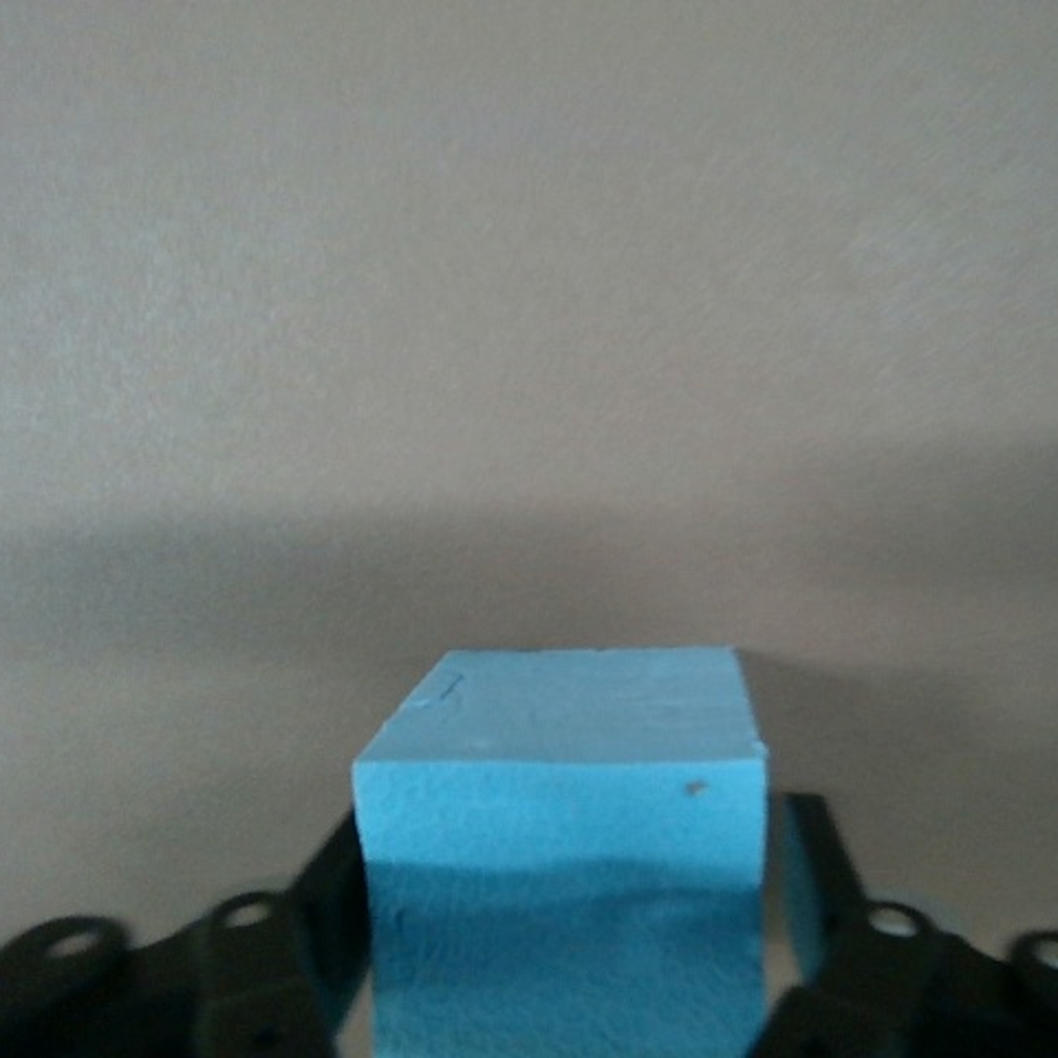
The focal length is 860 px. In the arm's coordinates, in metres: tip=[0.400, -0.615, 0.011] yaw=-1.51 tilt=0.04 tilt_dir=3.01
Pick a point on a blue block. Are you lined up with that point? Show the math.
Blue block: pixel (565, 772)
Where the gripper would land: (594, 861)
Error right in the image ≈ -0.001 m
Error up in the image ≈ 0.033 m
Image right, in the arm's axes = (cos(yaw), sin(yaw)) = (cos(-1.51), sin(-1.51)) = (0.061, -0.998)
Image up, in the arm's axes = (-sin(yaw), cos(yaw)) = (0.998, 0.061)
Move = error right · image right + error up · image up = -0.001 · (0.061, -0.998) + 0.033 · (0.998, 0.061) = (0.033, 0.003) m
New position = tip + move = (0.400, -0.615) + (0.033, 0.003) = (0.433, -0.612) m
Distance to move = √(0.033² + 0.003²) = 0.033 m
Lined up (within 0.02 m)? 0.033 ≥ 0.02, so no
